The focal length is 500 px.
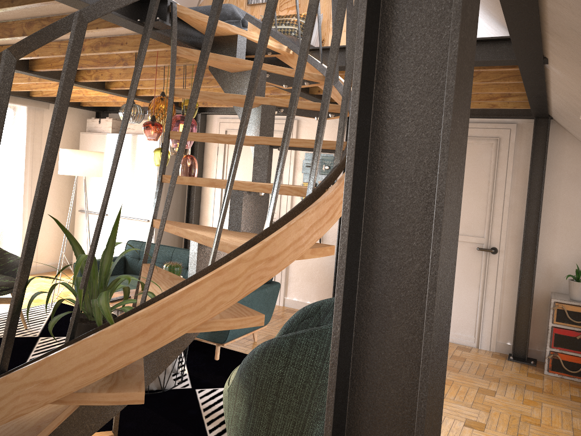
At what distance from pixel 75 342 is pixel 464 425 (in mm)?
2856

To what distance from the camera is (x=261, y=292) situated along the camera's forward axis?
4.47 m

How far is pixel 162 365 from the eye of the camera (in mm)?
2088

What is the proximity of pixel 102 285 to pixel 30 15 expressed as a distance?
2.24 m

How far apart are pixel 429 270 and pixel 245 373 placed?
2.07 metres

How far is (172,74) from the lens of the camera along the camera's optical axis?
2.63 meters

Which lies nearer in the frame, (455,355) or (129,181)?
(455,355)

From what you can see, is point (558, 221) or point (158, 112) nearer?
point (158, 112)

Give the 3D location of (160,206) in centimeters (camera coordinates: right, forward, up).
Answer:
(-169, 653, -13)

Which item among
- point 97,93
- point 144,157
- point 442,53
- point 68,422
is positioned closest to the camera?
point 442,53

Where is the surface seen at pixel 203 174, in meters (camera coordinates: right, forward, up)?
(-1.18, 6.83, 0.30)

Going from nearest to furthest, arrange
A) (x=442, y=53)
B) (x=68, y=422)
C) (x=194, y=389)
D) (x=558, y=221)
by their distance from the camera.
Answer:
(x=442, y=53)
(x=68, y=422)
(x=194, y=389)
(x=558, y=221)

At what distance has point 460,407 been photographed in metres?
3.72

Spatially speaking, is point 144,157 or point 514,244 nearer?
point 514,244

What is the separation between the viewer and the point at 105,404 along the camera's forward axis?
158cm

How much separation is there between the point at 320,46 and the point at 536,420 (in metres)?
3.03

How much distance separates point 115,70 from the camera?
4703 millimetres

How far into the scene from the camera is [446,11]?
2.26 ft

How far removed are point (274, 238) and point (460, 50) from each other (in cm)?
121

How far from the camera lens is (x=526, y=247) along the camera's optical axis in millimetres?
4892

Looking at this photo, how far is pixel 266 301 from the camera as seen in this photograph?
4598 millimetres

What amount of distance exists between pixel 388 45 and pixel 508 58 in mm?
2465

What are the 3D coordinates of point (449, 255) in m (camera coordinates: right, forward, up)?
(0.22, 0.69, -0.08)
